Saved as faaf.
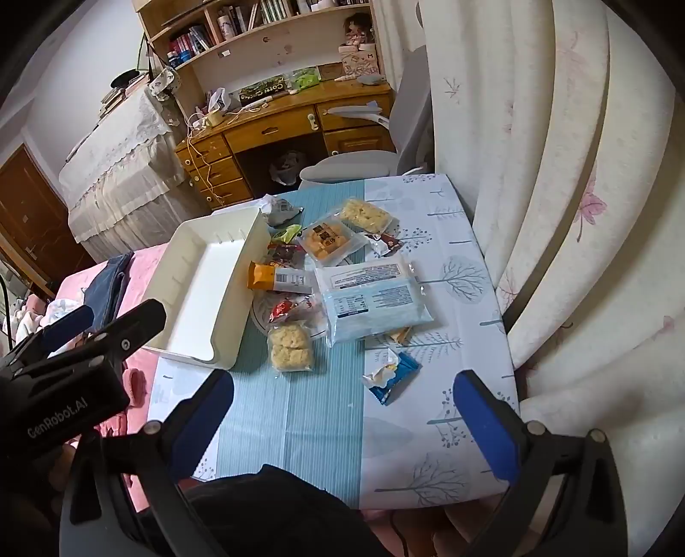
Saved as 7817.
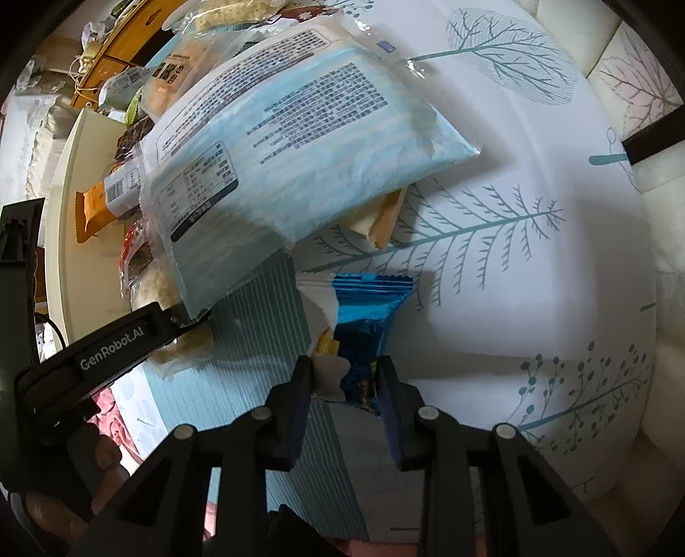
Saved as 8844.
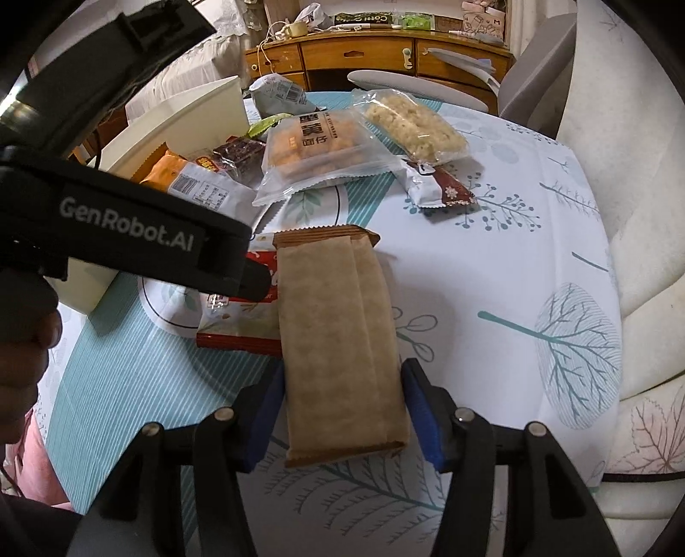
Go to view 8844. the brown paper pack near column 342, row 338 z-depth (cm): 12.3
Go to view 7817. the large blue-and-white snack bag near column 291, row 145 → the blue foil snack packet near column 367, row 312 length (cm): 7.1
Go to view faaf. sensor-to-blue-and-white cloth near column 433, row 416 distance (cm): 31.9
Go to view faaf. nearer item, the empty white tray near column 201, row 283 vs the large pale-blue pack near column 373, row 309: large pale-blue pack
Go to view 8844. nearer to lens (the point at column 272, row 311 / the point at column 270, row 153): point at column 272, row 311
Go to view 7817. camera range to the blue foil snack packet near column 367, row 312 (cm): 10.5
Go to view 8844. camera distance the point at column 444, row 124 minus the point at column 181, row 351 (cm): 3.4
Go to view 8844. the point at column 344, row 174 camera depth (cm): 17.4
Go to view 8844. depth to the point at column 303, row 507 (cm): 10.1
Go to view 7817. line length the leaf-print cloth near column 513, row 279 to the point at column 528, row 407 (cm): 7.1
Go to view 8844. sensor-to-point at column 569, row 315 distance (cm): 12.8
